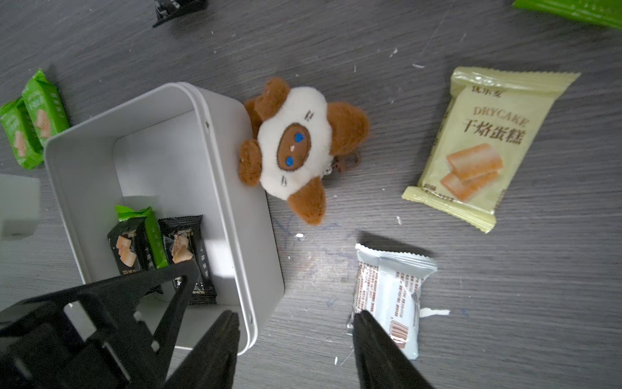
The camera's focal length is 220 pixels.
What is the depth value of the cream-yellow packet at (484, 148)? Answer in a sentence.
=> The camera's distance to the cream-yellow packet at (484, 148) comes out to 12.8cm.
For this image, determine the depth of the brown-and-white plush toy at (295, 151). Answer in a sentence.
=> The camera sees the brown-and-white plush toy at (295, 151) at a depth of 14.3cm.
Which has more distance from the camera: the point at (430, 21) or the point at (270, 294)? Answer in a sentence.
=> In terms of distance to the camera, between the point at (270, 294) and the point at (430, 21) the larger belongs to the point at (270, 294).
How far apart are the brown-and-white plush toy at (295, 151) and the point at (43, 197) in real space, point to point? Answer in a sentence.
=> The distance separating the brown-and-white plush toy at (295, 151) and the point at (43, 197) is roughly 43.4cm.
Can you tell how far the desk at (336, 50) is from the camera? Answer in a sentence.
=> Relative to the camera, the desk at (336, 50) sits at a depth of 15.7cm.
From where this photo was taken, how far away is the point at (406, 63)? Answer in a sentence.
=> The camera is separated from the point at (406, 63) by 14.4cm.
